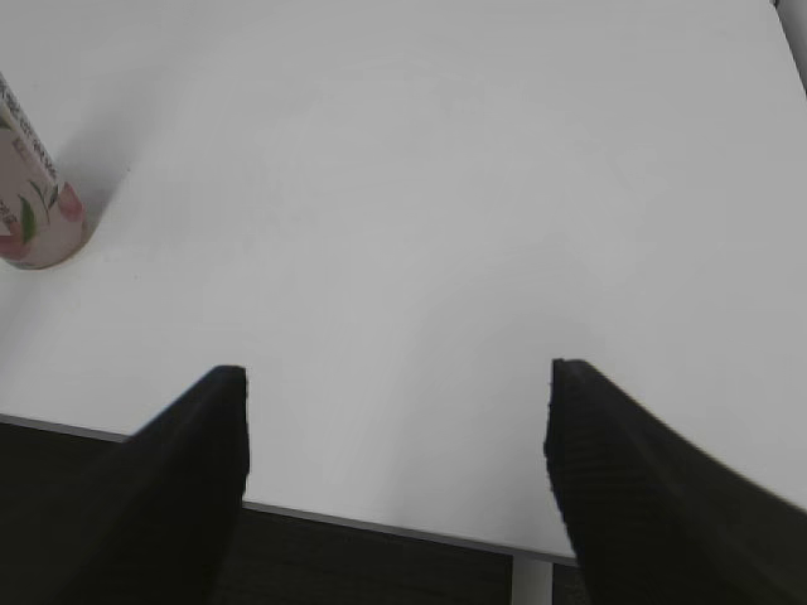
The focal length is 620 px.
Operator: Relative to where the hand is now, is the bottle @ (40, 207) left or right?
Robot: left
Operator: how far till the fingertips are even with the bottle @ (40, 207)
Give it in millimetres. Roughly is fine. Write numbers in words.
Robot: two hundred seventy millimetres
